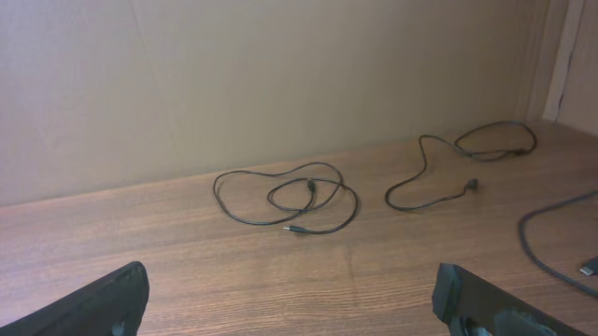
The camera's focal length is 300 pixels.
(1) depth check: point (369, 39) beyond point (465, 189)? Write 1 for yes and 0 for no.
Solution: 1
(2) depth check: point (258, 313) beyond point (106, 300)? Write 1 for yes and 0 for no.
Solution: 1
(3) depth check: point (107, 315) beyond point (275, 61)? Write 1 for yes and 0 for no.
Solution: 0
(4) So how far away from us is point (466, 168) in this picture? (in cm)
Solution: 49.9 cm
